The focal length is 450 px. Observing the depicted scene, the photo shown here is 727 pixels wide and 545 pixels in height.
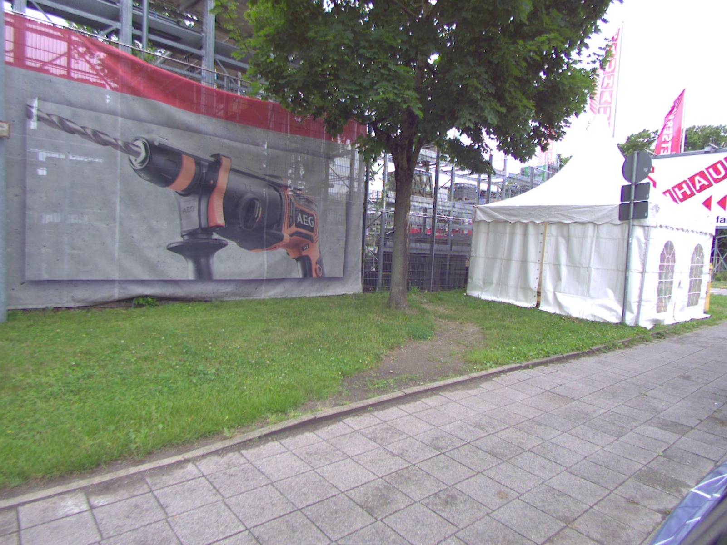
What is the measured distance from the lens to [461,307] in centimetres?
973

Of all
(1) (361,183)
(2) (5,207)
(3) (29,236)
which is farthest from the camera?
(1) (361,183)

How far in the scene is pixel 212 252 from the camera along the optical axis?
816cm

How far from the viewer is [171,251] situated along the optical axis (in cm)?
766

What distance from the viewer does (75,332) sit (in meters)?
5.22

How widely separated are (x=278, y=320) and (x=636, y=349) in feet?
17.8

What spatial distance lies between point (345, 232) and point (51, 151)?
18.7 ft

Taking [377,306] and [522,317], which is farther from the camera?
[522,317]

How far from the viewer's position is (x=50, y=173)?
647 centimetres

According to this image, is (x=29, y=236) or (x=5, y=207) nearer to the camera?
(x=5, y=207)

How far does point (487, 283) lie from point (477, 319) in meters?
3.32

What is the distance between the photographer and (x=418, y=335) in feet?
21.7

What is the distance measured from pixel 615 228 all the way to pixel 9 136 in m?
10.6

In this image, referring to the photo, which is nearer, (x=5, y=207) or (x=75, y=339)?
(x=75, y=339)

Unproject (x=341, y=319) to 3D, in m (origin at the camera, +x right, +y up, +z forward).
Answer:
(-0.34, -0.70, 7.00)

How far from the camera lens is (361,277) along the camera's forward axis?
10.6m

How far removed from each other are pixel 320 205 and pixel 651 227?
6.45 metres

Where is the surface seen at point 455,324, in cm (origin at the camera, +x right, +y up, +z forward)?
(159, -88, 794)

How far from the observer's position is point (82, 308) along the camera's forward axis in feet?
22.6

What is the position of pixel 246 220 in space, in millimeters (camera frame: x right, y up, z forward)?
(-2272, 958, 8624)

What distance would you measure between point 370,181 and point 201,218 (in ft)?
14.0

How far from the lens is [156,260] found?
747 cm

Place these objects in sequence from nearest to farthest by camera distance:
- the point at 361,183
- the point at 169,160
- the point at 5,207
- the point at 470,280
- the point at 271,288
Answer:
the point at 5,207
the point at 169,160
the point at 271,288
the point at 361,183
the point at 470,280
